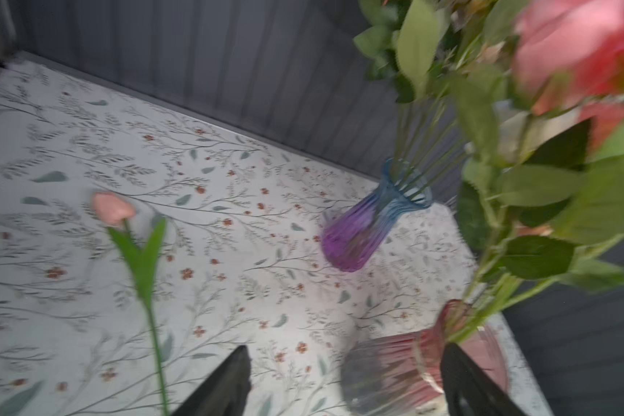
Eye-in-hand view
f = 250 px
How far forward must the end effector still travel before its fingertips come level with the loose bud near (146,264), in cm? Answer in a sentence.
Counting only the direction the gripper points, the loose bud near (146,264) is ahead of the jaw tips by 19.9 cm.
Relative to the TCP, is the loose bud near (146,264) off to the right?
no
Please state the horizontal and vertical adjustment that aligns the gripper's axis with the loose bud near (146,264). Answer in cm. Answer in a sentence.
To line the gripper up with the loose bud near (146,264) in its own frame, it should move 25.4 cm left and 10.3 cm down.
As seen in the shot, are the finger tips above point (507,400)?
Yes.
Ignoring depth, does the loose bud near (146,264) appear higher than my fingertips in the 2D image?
Yes.
